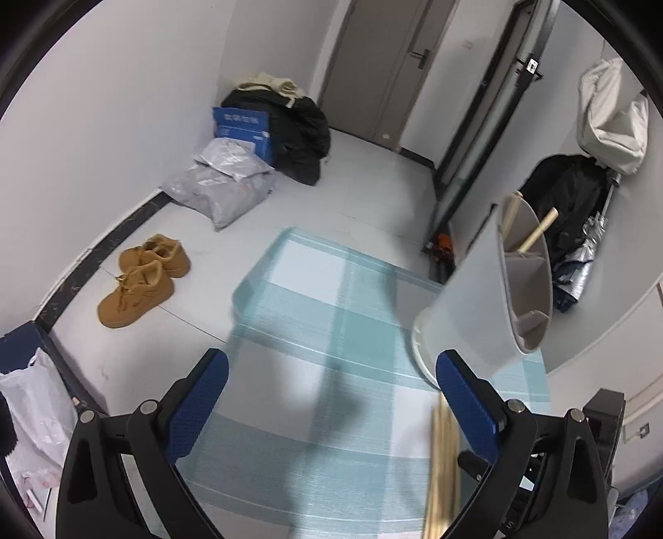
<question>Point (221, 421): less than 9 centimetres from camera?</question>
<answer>No</answer>
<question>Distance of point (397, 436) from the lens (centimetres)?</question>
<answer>Approximately 19.0 centimetres.</answer>
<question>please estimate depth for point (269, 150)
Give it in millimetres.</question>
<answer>That's 1050 millimetres.</answer>
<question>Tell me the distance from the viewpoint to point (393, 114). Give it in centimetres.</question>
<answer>Estimated at 190.6 centimetres.</answer>
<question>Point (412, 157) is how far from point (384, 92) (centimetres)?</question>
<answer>Estimated: 69.0 centimetres.</answer>
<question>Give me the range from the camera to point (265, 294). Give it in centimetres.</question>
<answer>It's 24.9 centimetres away.</answer>
